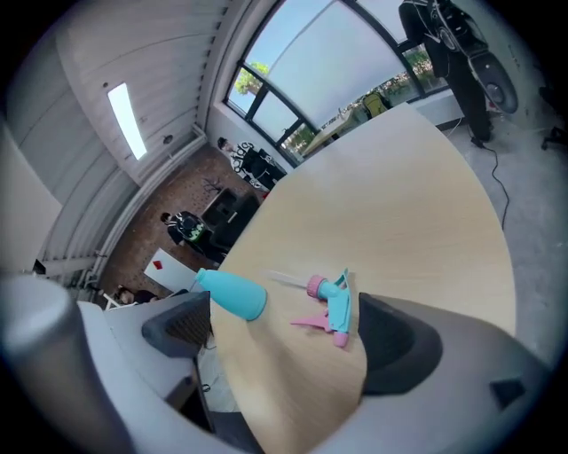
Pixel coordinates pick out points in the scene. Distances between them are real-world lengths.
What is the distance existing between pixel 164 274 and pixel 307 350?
8.390 ft

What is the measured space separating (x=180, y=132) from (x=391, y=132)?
11.557 feet

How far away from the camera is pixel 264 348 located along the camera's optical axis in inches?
7.73

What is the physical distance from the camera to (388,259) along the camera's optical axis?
143mm

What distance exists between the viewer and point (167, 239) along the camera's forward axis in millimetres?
2197

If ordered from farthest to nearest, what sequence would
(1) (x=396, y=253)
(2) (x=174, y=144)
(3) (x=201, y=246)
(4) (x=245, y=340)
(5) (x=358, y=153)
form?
1. (2) (x=174, y=144)
2. (3) (x=201, y=246)
3. (5) (x=358, y=153)
4. (4) (x=245, y=340)
5. (1) (x=396, y=253)

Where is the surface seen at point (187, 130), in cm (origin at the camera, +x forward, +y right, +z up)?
(219.7, -212.6, 219.0)

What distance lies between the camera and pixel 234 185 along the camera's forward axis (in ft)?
10.165

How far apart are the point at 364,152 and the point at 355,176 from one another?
12.3 cm

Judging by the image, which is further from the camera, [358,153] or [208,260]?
[208,260]

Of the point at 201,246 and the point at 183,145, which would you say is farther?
the point at 183,145

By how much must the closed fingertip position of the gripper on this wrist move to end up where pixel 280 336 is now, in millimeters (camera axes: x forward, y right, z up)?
(85, 1, -128)

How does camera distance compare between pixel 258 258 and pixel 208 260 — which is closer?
pixel 258 258

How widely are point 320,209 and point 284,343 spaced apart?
0.304 metres

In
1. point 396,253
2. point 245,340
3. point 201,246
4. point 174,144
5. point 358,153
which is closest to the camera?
point 396,253

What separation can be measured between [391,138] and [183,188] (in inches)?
132.45

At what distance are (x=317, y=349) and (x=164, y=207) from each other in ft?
10.885

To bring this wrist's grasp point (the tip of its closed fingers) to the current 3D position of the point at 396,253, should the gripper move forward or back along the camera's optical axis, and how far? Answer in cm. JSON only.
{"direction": "forward", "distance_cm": 3.2}

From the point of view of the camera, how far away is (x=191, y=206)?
8.339ft

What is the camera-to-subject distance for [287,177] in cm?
91.6

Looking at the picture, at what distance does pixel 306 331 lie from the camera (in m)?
0.166

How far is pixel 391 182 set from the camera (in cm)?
20.2

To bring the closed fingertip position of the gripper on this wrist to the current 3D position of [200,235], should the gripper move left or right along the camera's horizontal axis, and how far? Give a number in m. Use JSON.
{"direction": "left", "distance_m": 1.188}

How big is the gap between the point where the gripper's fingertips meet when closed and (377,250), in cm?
15.0

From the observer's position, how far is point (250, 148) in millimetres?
1880

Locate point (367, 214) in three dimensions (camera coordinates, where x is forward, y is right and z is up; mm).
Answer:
(212, 148, 27)

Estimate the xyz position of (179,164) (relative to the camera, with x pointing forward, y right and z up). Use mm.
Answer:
(2399, -2332, 1459)
